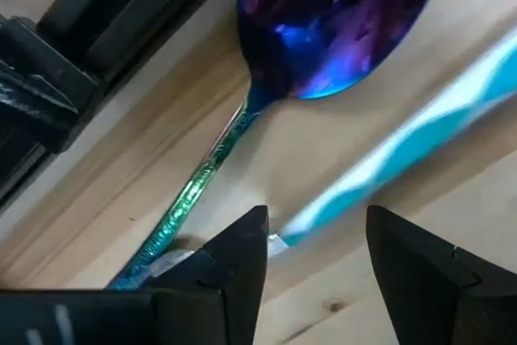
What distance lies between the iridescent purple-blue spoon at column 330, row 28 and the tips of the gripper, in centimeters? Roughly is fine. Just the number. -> 6
